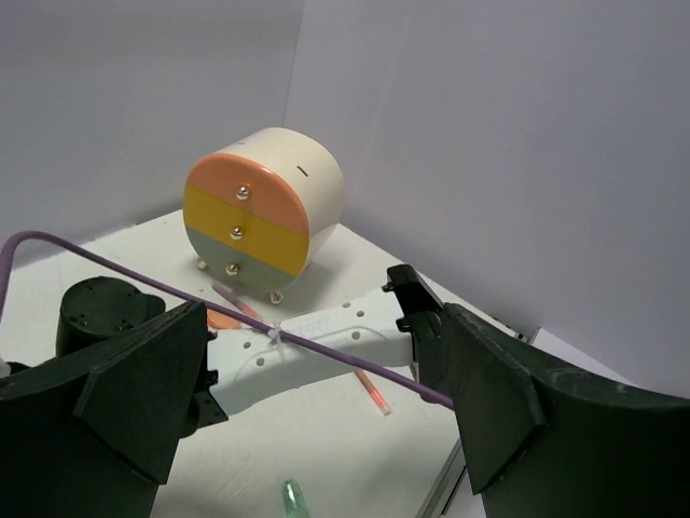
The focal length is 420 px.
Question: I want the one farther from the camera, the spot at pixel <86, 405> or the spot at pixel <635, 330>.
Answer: the spot at pixel <635, 330>

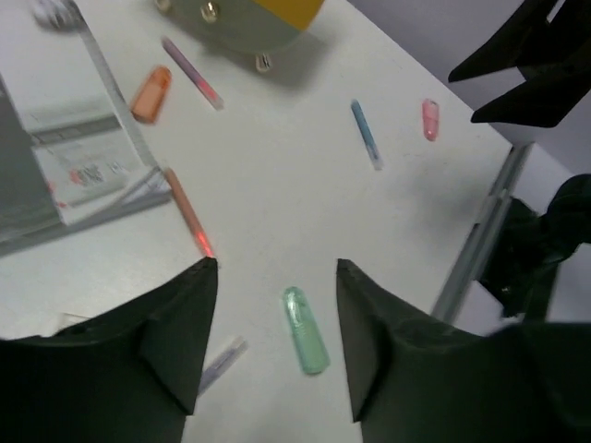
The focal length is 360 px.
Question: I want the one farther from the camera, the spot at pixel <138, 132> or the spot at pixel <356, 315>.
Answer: the spot at pixel <138, 132>

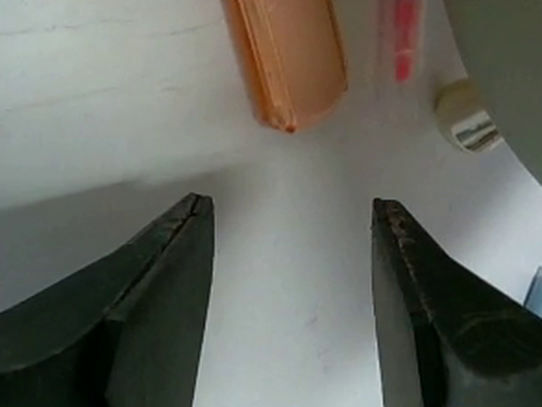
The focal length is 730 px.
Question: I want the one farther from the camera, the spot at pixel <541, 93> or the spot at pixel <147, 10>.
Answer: the spot at pixel <541, 93>

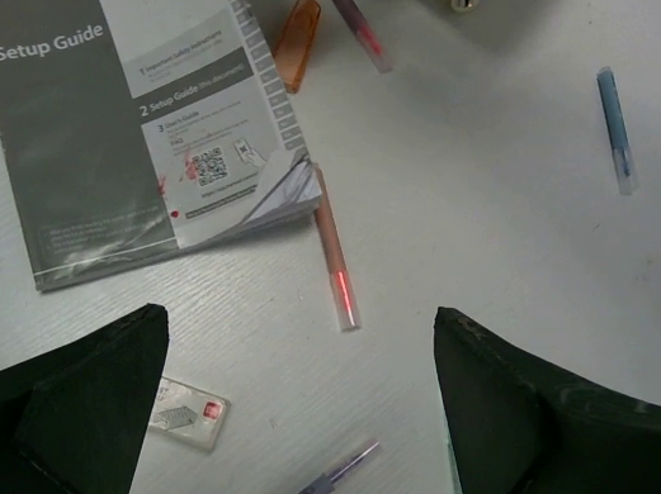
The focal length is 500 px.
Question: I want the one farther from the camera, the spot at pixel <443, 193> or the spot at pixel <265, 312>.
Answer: the spot at pixel <443, 193>

